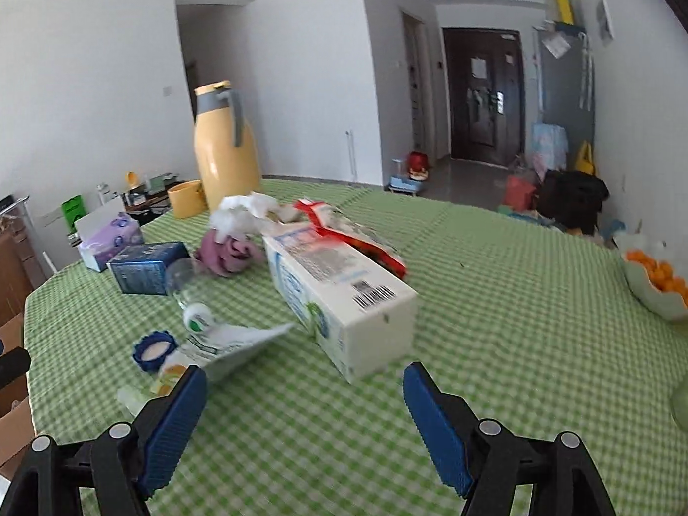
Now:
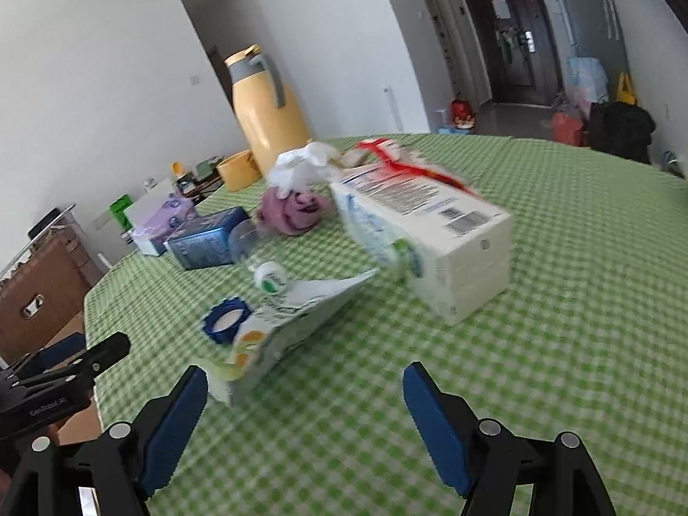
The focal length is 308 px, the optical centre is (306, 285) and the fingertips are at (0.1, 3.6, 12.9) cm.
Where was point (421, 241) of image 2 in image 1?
[329, 309]
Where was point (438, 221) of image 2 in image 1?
[349, 292]
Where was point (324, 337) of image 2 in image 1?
[237, 379]
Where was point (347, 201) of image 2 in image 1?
[275, 256]
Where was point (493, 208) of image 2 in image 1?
[402, 283]
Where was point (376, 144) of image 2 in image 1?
[311, 206]
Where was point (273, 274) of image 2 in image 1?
[200, 315]
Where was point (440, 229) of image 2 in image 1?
[349, 300]
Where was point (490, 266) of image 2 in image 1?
[391, 336]
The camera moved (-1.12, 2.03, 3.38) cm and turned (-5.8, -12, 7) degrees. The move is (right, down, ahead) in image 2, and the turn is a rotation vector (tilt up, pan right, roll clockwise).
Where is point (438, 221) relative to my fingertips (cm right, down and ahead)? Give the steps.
Match in image 1: (349, 292)
Lens distortion: too large to triangulate
Estimated depth ≈ 20.5 cm
Right of the camera ≈ 9.6 cm
Down from the camera ≈ -4.7 cm
Offset = (right, down, depth) - fingertips = (9.6, -4.7, 20.5) - (0.1, 3.6, 12.9) = (9.5, -8.3, 7.6) cm
Between the fingers? no
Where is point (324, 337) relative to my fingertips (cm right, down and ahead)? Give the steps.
Match in image 1: (237, 379)
Lens distortion: too large to triangulate
Estimated depth ≈ 26.3 cm
Right of the camera = (x - centre x) × depth / focal length = (324 - 306) × 26.3 / 308 = 1.5 cm
Down from the camera = (y - centre y) × depth / focal length = (337 - 285) × 26.3 / 308 = 4.4 cm
Offset = (right, down, depth) - fingertips = (1.5, 4.4, 26.3) - (0.1, 3.6, 12.9) = (1.4, 0.8, 13.4) cm
Between the fingers? no
